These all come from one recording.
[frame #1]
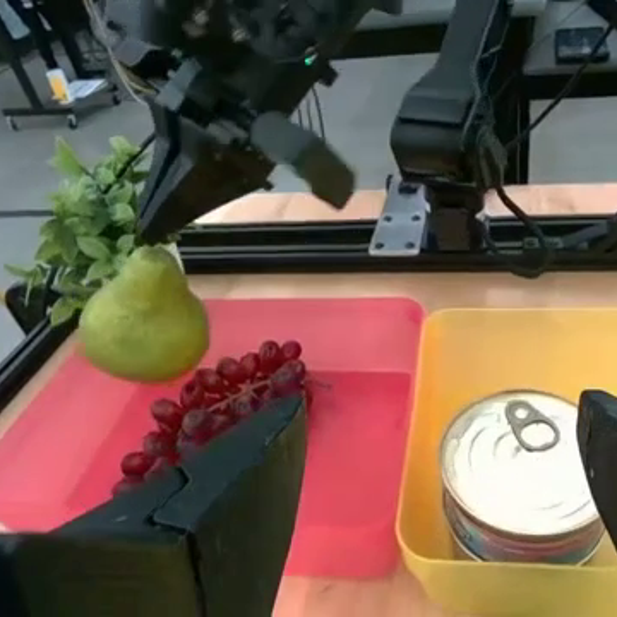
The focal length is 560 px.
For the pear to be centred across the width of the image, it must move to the right.
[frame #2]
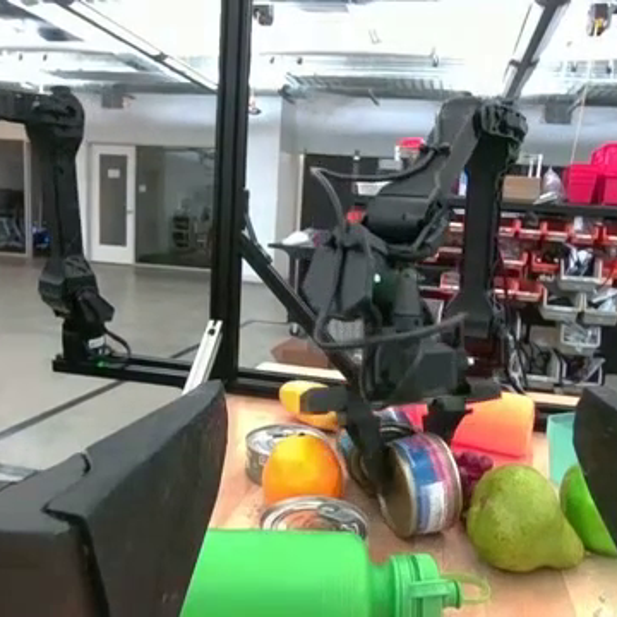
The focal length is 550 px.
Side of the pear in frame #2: right.
